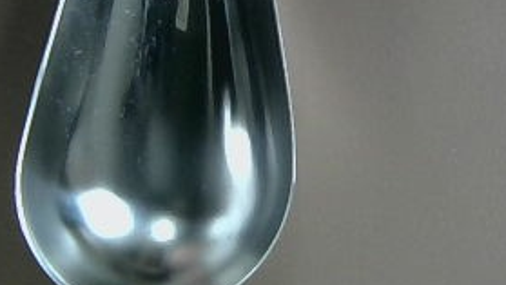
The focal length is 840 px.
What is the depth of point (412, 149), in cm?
33.0
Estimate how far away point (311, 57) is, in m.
0.33
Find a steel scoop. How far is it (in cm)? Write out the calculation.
Location: (156, 155)
Edges: (17, 158), (282, 226)
Apparent size = sqrt((282 - 17)^2 + (226 - 158)^2) = 274 px
True size: about 9.7 cm
Distance from the camera = focal length * true size / apparent size = 840 * 9.7 / 274 = 29.7 cm
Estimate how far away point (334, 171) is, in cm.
33.1
